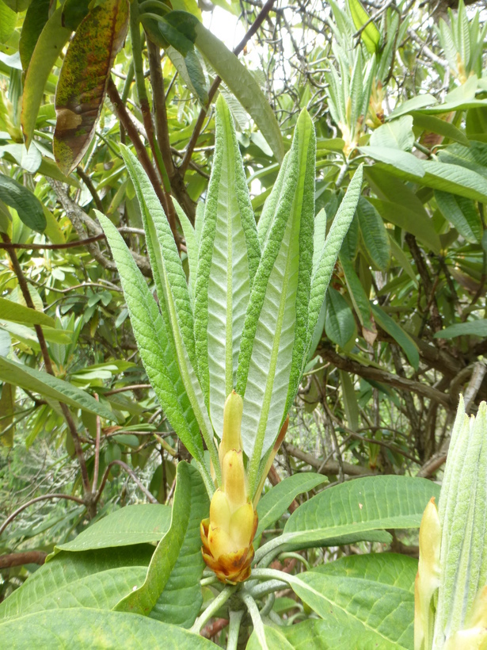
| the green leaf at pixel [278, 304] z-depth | 237 millimetres |
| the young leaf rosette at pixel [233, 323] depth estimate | 254 millimetres |
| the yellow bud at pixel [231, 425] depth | 221 millimetres |
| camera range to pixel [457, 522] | 179 millimetres |
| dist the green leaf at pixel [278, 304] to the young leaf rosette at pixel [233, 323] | 26 millimetres |
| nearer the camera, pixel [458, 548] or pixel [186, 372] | pixel [458, 548] |
